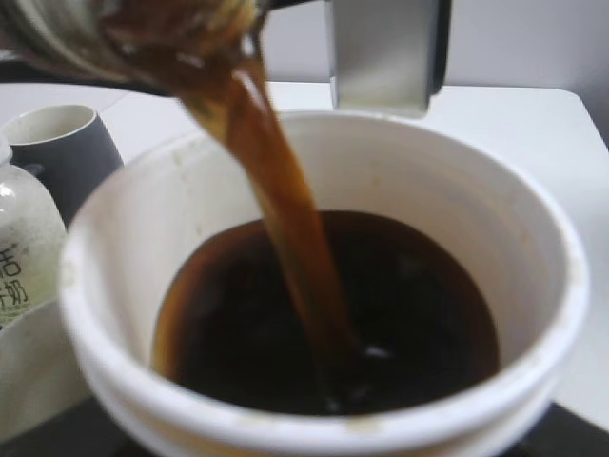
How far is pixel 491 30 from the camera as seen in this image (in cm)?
55.9

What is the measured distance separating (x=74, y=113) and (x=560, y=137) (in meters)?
0.47

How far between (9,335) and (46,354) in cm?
2.0

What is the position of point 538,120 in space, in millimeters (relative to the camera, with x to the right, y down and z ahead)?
(251, -99, 507)

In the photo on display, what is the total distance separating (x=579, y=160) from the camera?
438 mm

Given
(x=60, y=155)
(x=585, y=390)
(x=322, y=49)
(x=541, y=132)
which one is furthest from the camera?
(x=322, y=49)

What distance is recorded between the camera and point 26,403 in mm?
208

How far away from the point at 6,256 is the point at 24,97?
498mm

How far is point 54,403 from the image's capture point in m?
0.22

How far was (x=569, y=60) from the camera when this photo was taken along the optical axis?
552mm

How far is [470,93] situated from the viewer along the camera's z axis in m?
0.57

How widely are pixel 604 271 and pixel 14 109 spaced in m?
0.68

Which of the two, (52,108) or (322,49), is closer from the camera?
(52,108)

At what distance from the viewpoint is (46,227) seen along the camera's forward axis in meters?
0.26

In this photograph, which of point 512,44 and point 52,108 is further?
point 512,44

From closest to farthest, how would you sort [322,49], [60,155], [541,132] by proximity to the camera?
1. [60,155]
2. [541,132]
3. [322,49]

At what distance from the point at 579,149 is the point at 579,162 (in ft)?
0.09

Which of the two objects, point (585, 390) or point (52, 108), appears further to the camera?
point (52, 108)

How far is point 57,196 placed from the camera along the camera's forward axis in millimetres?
373

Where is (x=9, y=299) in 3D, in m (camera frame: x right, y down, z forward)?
(-0.159, 0.047, 0.254)

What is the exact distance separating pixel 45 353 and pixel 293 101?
45.0cm

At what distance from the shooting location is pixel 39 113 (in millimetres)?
414

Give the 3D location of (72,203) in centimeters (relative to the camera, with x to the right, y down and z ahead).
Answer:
(-18.7, -0.8, 38.2)
